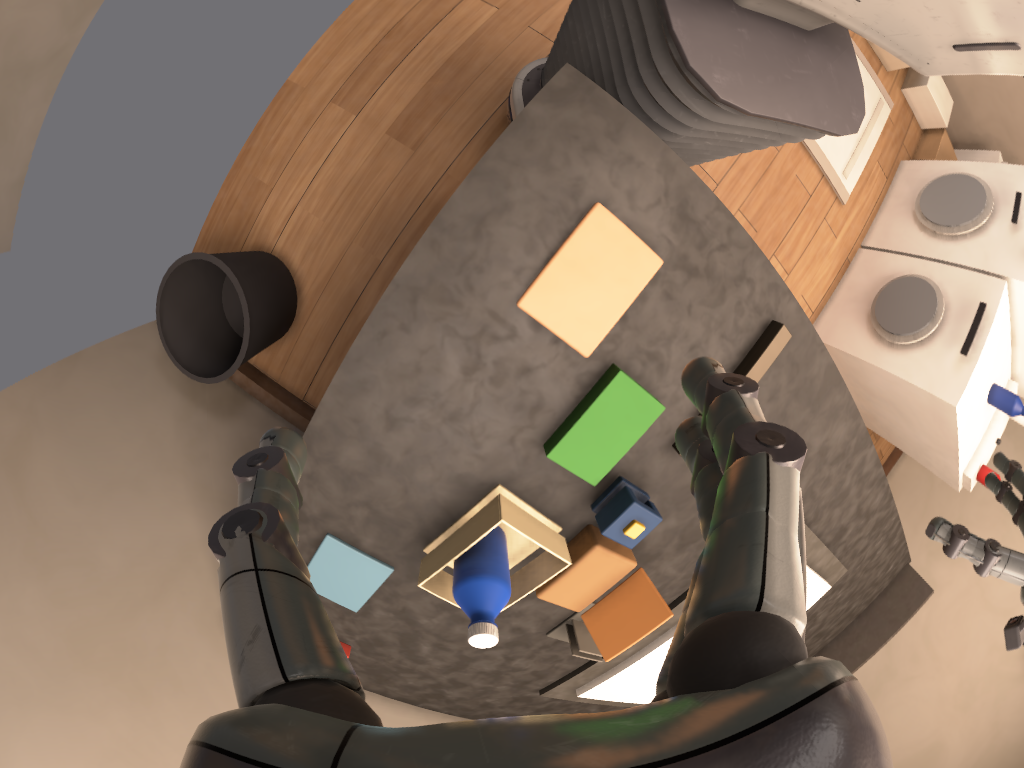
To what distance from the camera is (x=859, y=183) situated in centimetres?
118.4

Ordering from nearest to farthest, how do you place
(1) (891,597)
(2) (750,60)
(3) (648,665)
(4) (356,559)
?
(2) (750,60)
(4) (356,559)
(3) (648,665)
(1) (891,597)

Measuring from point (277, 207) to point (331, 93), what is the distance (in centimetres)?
45.3

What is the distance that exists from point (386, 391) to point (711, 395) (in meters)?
0.383

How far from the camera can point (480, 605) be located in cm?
37.7

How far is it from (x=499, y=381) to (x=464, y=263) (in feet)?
0.442

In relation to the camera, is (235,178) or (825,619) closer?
(825,619)

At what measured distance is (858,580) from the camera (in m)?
0.755

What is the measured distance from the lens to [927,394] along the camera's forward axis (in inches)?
31.18

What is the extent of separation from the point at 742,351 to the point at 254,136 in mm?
1612

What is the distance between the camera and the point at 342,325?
1.294 m

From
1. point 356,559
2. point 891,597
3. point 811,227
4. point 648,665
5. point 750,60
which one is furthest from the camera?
point 811,227

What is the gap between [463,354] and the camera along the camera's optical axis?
16.48 inches

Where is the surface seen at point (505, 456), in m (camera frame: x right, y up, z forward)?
(-0.008, -0.088, 0.468)

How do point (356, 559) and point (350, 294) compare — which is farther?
point (350, 294)

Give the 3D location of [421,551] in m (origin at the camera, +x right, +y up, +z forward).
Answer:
(-0.131, -0.242, 0.517)

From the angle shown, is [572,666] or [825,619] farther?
[825,619]

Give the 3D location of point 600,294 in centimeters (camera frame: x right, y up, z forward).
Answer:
(9.3, 9.4, 39.6)

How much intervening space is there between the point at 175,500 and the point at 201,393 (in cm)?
48.5

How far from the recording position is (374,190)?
1.138 metres

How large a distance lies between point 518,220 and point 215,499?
1066 millimetres

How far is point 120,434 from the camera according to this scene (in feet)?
2.274

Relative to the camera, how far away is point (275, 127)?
1.002 metres
